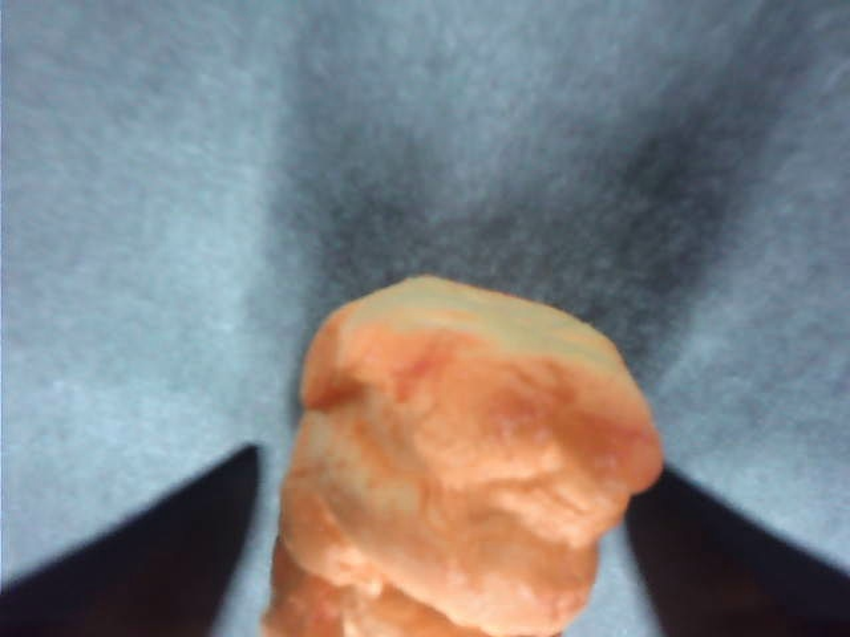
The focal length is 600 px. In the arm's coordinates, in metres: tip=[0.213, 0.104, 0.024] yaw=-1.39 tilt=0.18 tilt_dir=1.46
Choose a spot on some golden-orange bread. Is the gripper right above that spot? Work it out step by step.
Golden-orange bread: pixel (476, 441)
Spot straight below the gripper: (440, 460)
Error right in the picture ≈ 0.011 m
Error up in the picture ≈ 0.026 m
Picture right, in the arm's axes = (cos(yaw), sin(yaw)) = (cos(-1.39), sin(-1.39)) = (0.180, -0.984)
Picture up, in the arm's axes = (-sin(yaw), cos(yaw)) = (0.984, 0.180)
Move = error right × picture right + error up × picture up = 0.011 × (0.180, -0.984) + 0.026 × (0.984, 0.180) = (0.028, -0.006) m
Target = tip + move = (0.213, 0.104) + (0.028, -0.006) = (0.241, 0.098) m
Length of the move = √(0.028² + (-0.006)²) = 0.029 m
Lined up (within 0.02 m)? 0.029 ≥ 0.02, so no
